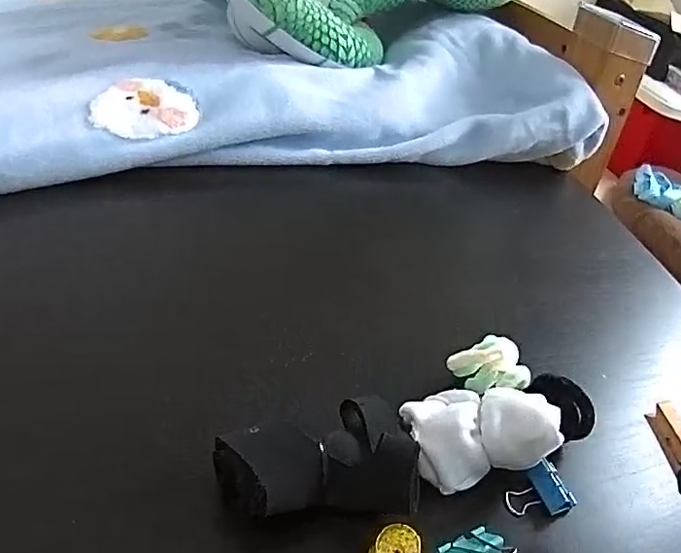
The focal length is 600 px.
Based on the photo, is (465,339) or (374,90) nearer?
(465,339)

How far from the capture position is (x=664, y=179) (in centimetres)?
134.2

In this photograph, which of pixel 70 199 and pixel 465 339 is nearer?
pixel 465 339

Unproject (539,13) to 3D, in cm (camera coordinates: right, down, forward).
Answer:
(21.8, -30.7, 60.3)

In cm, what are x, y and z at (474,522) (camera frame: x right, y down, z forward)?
(6.0, 10.4, 23.9)

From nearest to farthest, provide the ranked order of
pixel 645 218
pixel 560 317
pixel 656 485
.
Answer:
pixel 656 485 < pixel 560 317 < pixel 645 218

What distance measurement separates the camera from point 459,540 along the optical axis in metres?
0.23

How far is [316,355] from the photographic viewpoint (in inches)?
11.94

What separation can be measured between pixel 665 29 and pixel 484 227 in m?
1.41

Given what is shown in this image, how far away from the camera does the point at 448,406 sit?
251 mm

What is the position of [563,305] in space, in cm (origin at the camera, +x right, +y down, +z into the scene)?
(14.7, 1.4, 37.8)

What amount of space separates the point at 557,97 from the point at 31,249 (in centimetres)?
44.6

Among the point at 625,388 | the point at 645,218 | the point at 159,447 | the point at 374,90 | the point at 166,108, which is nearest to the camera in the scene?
the point at 159,447

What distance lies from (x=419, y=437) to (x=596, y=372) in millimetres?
149

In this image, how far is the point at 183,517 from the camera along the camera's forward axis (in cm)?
22.0

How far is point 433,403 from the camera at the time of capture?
0.26 metres

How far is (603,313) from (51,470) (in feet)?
1.14

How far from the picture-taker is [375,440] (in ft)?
0.75

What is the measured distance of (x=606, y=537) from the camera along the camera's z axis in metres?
0.24

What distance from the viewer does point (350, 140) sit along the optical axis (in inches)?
18.49

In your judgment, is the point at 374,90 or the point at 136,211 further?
the point at 374,90

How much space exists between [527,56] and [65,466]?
53.0cm

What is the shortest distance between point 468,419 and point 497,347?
0.05 m
